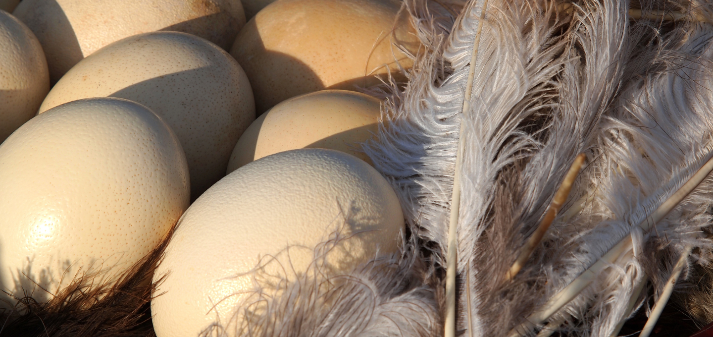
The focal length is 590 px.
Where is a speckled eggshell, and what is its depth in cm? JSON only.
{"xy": [172, 93], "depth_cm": 37.8}
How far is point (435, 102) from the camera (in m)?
0.38
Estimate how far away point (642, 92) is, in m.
0.35
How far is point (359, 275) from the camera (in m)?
0.29
